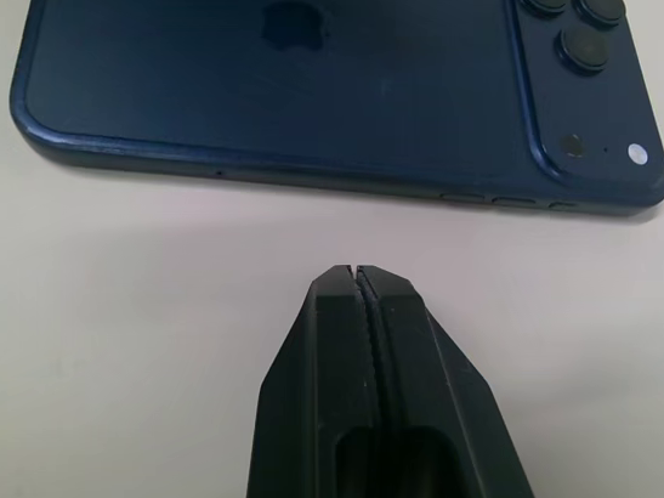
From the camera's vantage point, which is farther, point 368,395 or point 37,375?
point 37,375

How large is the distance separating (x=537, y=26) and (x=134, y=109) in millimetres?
124

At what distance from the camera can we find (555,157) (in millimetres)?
136

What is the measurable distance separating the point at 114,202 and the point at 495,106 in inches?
4.19

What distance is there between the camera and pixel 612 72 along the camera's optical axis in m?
0.154

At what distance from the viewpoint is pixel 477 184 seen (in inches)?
5.06

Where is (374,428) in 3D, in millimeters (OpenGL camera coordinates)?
(5, -21, -57)

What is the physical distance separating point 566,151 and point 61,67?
0.441ft

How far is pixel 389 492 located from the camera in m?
0.061

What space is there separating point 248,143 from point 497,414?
81 mm

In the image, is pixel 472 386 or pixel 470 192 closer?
pixel 472 386

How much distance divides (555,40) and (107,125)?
134 mm

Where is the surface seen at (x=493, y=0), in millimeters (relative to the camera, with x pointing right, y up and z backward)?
(51, 78, -152)

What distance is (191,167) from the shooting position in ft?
0.366

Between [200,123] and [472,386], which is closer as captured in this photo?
[472,386]

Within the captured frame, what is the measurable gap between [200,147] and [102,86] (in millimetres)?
28

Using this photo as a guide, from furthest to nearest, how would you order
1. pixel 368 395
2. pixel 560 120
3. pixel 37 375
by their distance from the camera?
pixel 560 120 > pixel 37 375 > pixel 368 395

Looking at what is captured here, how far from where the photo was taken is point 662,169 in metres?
0.146

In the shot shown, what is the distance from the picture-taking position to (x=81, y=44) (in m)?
0.113

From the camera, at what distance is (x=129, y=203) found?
0.365 feet

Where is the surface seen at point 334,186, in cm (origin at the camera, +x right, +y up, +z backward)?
(0.0, 1.6, -12.1)

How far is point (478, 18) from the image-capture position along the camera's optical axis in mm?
148

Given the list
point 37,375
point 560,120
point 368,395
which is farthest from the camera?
point 560,120
